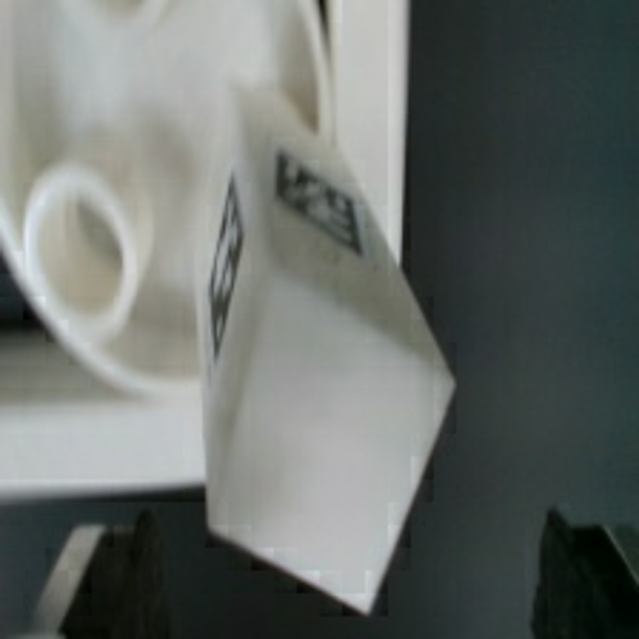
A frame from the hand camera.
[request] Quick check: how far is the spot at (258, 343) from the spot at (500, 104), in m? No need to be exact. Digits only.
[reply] 0.12
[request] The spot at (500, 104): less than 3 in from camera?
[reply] no
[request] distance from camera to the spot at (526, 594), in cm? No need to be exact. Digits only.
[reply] 23
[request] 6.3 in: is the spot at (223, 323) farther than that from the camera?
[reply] no
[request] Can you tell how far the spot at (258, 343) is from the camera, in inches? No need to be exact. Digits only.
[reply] 3
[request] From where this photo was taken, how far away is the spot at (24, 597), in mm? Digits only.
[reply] 214
